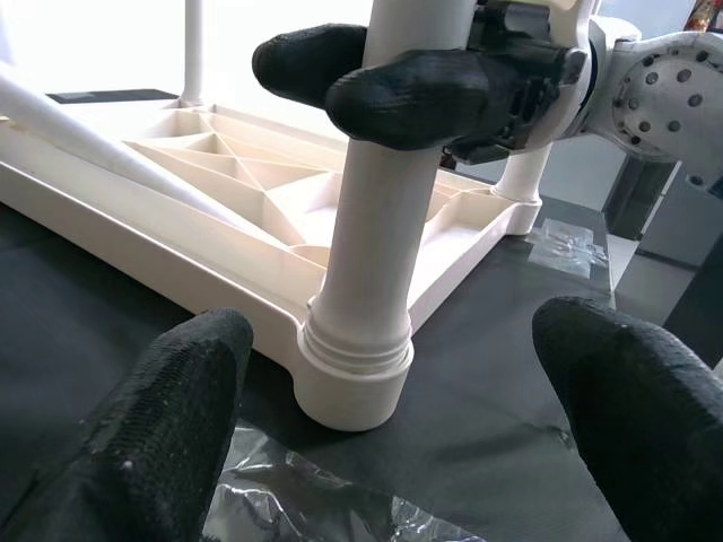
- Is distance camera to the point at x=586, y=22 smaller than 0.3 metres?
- Yes
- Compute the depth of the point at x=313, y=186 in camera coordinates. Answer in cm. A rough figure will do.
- Roughly 45 centimetres
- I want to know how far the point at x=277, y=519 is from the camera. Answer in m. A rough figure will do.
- Roughly 0.19 metres
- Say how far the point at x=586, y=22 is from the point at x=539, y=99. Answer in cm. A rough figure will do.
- Roughly 4 centimetres
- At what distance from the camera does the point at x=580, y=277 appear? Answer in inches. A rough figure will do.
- Roughly 18 inches
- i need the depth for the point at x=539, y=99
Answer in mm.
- Roughly 182 millimetres
